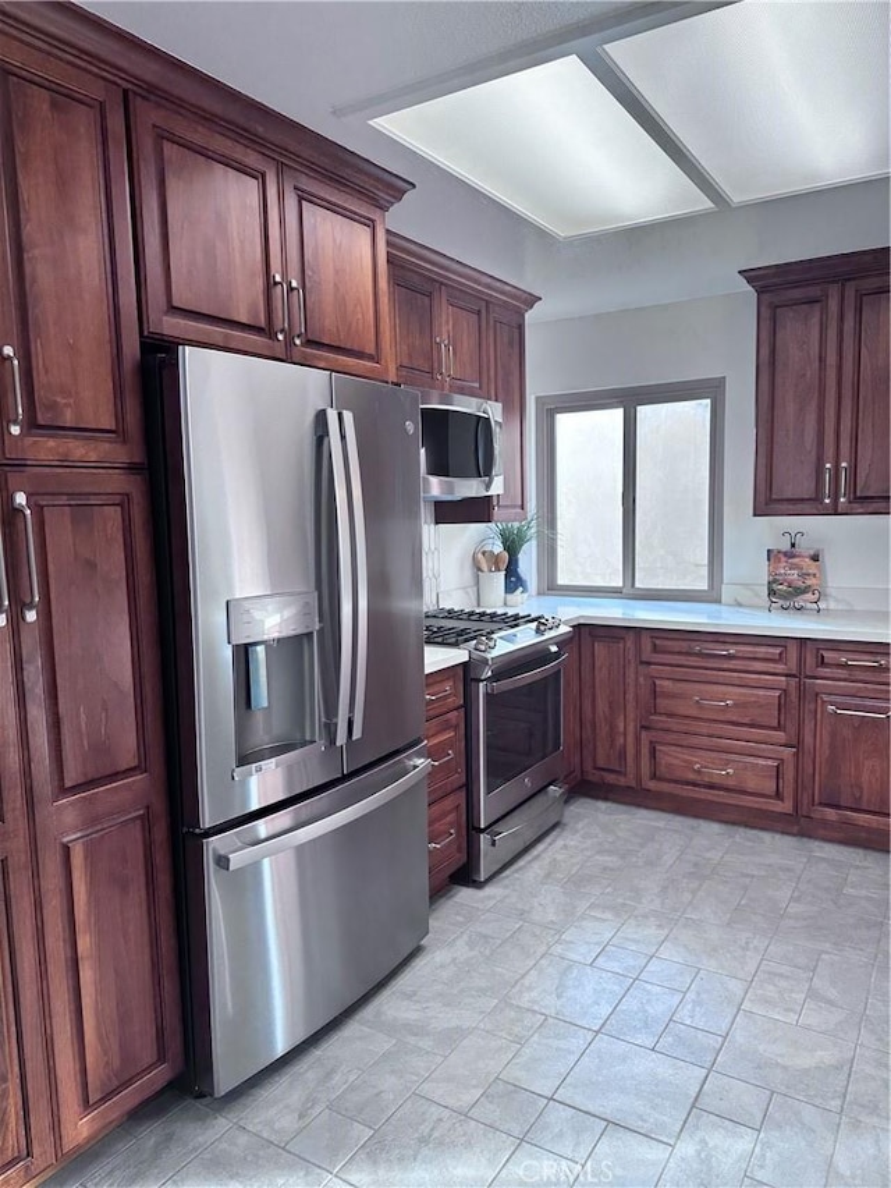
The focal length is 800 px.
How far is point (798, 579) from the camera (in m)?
3.834
